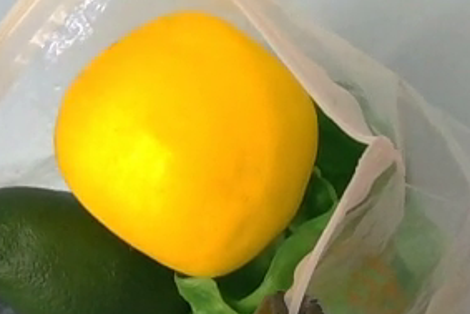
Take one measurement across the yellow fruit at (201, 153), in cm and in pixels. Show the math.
True size ≈ 7.4 cm
Edge pixels: (101, 53), (279, 231)
Size in pixels = √((279 - 101)² + (231 - 53)²) = 252 px
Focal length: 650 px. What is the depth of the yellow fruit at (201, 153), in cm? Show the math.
Depth = focal length × true size / size in pixels = 650 × 7.4 / 252 = 19.1 cm
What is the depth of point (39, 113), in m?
0.221
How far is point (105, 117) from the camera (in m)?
0.182
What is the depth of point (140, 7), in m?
0.201
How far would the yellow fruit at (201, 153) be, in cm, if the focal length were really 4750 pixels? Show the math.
Depth = focal length × true size / size in pixels = 4750 × 7.4 / 252 = 139.5 cm
